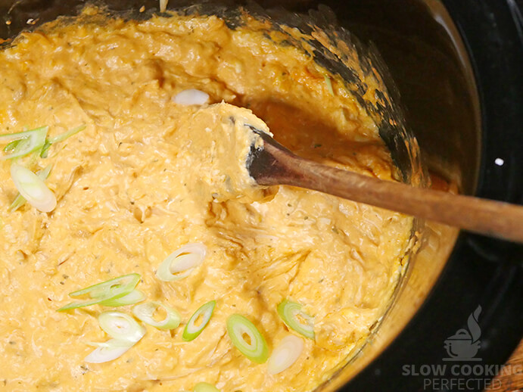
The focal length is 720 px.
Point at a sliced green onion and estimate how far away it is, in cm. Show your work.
Location: (104, 291)
Endpoints: (57, 310), (140, 277)
Apparent size = sqrt((140 - 57)^2 + (310 - 277)^2) = 89 px
Physical size ≈ 4.1 cm
Depth = focal length * physical size / apparent size = 720 * 4.1 / 89 = 33.2 cm
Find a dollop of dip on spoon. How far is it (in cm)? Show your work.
Location: (222, 152)
Endpoints: (212, 104), (230, 199)
Apparent size = sqrt((230 - 212)^2 + (199 - 104)^2) = 97 px
Physical size ≈ 4.2 cm
Depth = focal length * physical size / apparent size = 720 * 4.2 / 97 = 31.2 cm
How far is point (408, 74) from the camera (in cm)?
30.6
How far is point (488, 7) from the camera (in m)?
0.268
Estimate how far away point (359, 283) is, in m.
0.329
